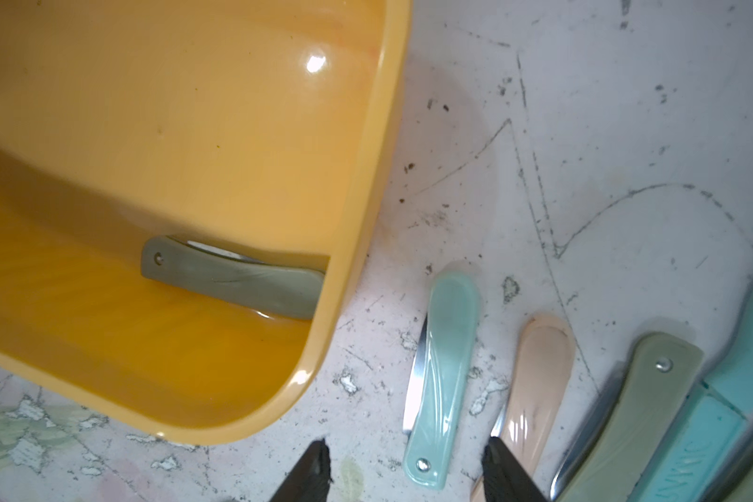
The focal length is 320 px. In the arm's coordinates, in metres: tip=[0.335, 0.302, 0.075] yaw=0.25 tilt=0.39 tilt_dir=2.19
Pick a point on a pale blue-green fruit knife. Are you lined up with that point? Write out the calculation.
Pale blue-green fruit knife: at (442, 360)
Going straight down, the gripper lands at: (419, 384)
Gap right in the image ≈ 0.010 m
Gap up in the image ≈ 0.012 m
Image right, in the arm's axes = (cos(yaw), sin(yaw)) = (cos(0.25), sin(0.25)) = (0.969, 0.247)
Image up, in the arm's axes = (-sin(yaw), cos(yaw)) = (-0.247, 0.969)
Move = gap right · image right + gap up · image up = 0.010 · (0.969, 0.247) + 0.012 · (-0.247, 0.969) = (0.007, 0.014) m
New position = tip + move = (0.335, 0.302) + (0.007, 0.014) = (0.342, 0.316) m
Distance to move = √(0.007² + 0.014²) = 0.016 m
Lined up (within 0.02 m)? 0.016 < 0.02, so yes
